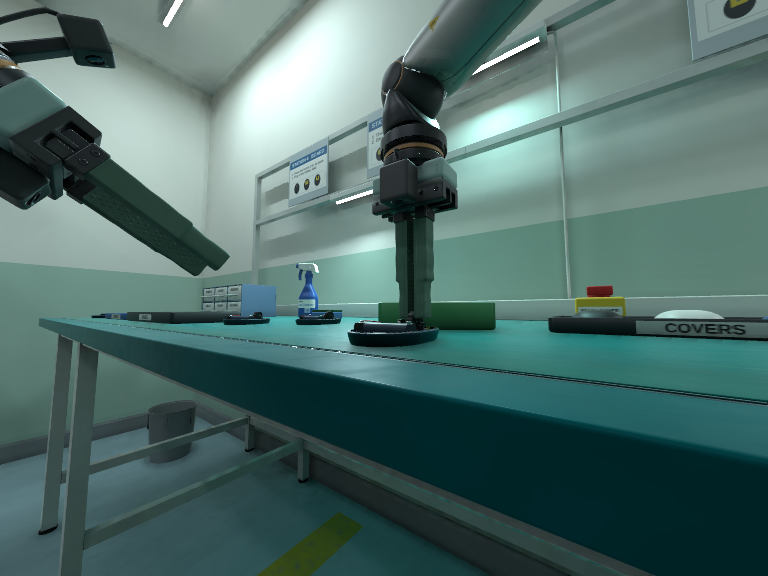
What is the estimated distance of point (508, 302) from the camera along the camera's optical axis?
0.854 meters

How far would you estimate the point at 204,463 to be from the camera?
1.551 meters

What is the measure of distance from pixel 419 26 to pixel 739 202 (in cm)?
126.5

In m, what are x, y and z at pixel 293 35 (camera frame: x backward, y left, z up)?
(-1.794, 0.570, 1.590)

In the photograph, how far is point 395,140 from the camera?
0.276 meters

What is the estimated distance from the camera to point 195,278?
92.25 inches

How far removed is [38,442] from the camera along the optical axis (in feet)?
5.398

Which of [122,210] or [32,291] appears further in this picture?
[32,291]

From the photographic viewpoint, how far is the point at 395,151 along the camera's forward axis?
270 mm

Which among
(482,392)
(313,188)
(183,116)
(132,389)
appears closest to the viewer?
(482,392)

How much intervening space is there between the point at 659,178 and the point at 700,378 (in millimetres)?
899

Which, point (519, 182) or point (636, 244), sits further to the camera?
point (519, 182)

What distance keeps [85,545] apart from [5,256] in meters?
1.753

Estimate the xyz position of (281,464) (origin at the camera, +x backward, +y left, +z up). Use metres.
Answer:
(-1.541, 0.554, -0.955)

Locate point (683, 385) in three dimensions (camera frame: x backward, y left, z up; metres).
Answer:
(-0.106, -0.112, -0.036)

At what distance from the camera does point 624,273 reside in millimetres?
759

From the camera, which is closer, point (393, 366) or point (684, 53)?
point (393, 366)

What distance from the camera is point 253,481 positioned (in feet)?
4.551

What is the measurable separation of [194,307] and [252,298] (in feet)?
4.765

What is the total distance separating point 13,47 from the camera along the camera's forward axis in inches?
7.26

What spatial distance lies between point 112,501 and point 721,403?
6.387 ft

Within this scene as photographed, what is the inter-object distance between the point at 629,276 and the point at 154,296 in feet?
8.947

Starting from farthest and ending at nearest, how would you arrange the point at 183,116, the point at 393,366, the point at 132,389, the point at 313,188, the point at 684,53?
the point at 183,116 > the point at 132,389 > the point at 313,188 > the point at 684,53 > the point at 393,366
